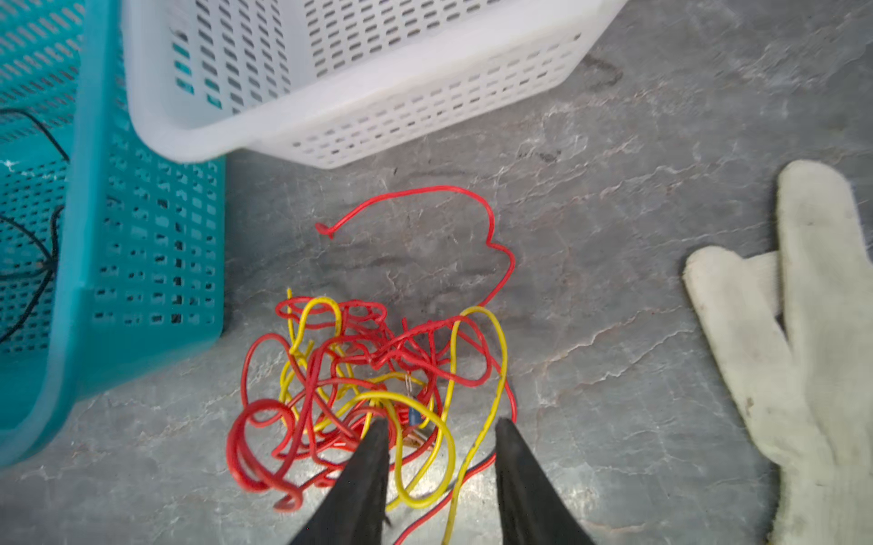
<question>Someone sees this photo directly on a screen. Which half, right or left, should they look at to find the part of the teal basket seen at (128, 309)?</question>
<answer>Left.</answer>
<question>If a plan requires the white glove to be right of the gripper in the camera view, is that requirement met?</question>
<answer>Yes.</answer>
